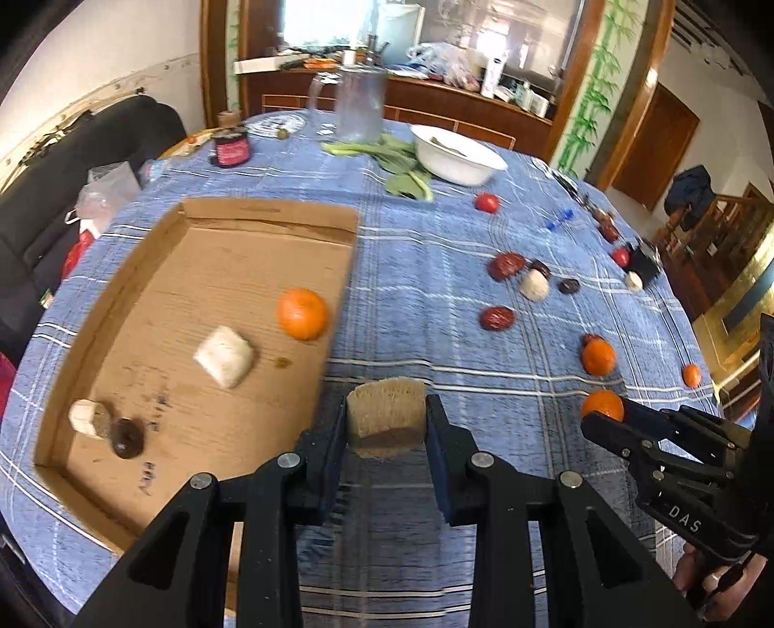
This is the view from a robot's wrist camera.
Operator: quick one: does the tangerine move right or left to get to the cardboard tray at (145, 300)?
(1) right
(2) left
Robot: (2)
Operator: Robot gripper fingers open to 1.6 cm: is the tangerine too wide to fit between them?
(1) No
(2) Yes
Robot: (2)
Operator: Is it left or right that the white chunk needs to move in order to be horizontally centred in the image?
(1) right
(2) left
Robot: (1)
